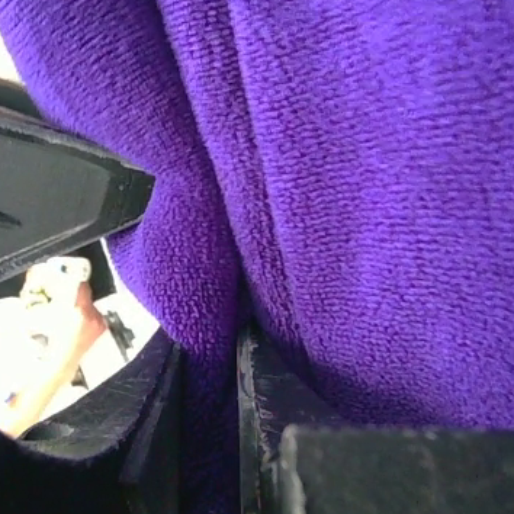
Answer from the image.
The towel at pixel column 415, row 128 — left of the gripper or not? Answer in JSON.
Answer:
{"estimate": false}
